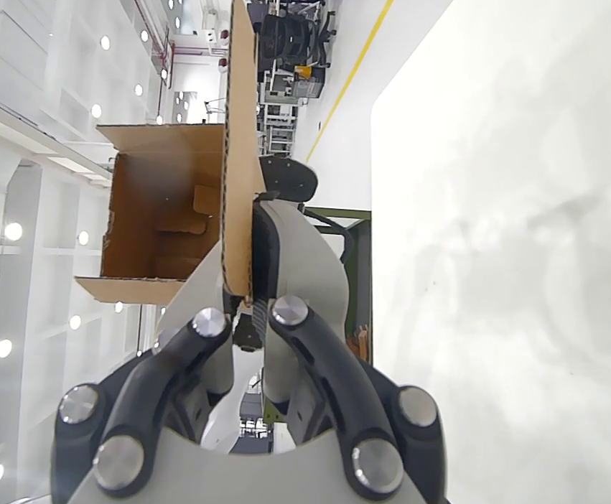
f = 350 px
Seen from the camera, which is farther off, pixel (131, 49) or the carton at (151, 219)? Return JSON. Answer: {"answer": "pixel (131, 49)"}
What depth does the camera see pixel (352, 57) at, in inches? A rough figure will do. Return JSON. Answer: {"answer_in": 100}
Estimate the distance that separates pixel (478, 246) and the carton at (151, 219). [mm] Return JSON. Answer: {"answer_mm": 335}
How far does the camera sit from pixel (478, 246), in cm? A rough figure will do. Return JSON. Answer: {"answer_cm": 38}
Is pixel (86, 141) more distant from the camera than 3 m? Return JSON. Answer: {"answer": true}
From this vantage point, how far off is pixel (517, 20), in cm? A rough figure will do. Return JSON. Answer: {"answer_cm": 32}
